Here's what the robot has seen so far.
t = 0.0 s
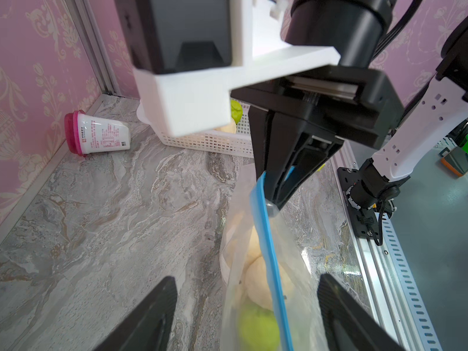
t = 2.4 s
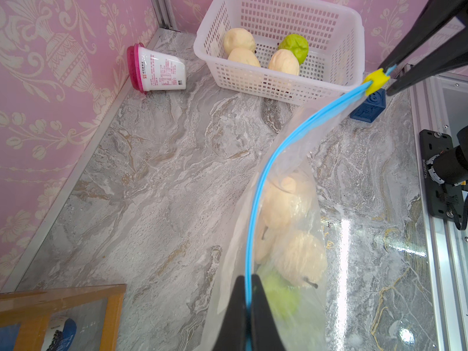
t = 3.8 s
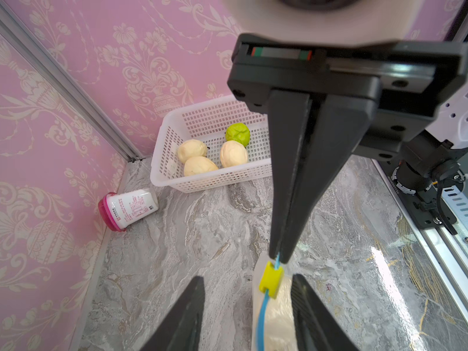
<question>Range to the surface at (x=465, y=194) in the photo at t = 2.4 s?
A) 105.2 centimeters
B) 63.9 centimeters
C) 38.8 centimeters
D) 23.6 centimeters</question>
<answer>C) 38.8 centimeters</answer>
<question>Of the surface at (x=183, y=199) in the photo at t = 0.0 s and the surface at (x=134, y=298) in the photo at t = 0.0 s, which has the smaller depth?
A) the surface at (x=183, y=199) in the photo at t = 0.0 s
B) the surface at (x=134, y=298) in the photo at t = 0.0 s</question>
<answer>B) the surface at (x=134, y=298) in the photo at t = 0.0 s</answer>
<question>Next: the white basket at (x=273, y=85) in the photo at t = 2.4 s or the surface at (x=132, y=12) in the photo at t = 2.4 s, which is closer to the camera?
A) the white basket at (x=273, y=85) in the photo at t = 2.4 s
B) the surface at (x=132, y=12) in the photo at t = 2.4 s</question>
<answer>A) the white basket at (x=273, y=85) in the photo at t = 2.4 s</answer>
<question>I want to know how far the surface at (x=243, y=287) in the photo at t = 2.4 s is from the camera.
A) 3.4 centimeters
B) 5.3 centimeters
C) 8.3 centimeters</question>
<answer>C) 8.3 centimeters</answer>
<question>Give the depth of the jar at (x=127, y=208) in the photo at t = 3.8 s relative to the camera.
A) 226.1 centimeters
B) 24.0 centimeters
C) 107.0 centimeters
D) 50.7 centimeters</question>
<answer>D) 50.7 centimeters</answer>
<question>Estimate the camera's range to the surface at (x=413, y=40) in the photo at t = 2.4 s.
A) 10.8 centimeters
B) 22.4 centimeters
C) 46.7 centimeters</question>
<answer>A) 10.8 centimeters</answer>
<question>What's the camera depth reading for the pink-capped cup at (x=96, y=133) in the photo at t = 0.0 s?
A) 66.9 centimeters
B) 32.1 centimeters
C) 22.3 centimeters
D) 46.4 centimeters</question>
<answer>D) 46.4 centimeters</answer>
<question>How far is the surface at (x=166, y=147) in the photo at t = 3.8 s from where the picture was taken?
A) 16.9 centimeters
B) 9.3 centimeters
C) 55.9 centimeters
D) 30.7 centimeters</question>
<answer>C) 55.9 centimeters</answer>
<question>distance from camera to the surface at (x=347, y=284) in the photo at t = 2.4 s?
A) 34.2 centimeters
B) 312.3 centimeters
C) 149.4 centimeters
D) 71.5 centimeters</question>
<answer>A) 34.2 centimeters</answer>
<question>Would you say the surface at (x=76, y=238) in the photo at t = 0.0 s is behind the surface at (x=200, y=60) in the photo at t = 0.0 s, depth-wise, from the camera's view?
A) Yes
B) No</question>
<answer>A) Yes</answer>
